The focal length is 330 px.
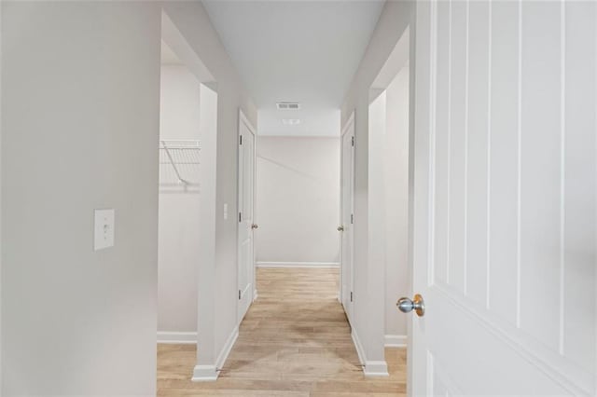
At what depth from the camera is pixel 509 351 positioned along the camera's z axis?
1.78ft

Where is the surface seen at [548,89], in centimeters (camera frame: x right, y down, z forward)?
(36, -16, 47)

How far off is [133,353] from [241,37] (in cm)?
214

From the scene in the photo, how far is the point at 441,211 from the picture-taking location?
81 cm

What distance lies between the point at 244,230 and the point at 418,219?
2.74 meters

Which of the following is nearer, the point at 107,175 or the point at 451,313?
the point at 451,313

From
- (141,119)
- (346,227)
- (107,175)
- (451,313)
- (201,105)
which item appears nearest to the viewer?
(451,313)

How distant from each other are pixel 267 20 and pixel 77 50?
5.11 feet

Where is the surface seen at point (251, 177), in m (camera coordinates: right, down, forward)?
(-0.56, -0.25, 3.91)

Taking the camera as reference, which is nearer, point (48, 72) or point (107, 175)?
point (48, 72)

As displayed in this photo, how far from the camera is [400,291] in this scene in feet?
9.66

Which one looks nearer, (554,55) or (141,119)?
(554,55)

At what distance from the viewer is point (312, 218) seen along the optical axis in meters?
6.24

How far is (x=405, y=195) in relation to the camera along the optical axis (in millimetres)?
3000

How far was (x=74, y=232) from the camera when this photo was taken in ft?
2.89

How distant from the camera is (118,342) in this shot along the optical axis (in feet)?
3.60

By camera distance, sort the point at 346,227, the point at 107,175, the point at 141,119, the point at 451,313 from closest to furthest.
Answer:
the point at 451,313 < the point at 107,175 < the point at 141,119 < the point at 346,227

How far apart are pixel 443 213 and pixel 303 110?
3769 millimetres

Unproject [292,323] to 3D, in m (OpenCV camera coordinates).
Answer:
(-0.06, 1.30, 3.40)

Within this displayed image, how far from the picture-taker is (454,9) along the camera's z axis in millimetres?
752

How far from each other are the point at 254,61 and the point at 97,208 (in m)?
2.21

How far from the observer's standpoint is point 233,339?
2916 mm

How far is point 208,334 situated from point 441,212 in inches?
80.2
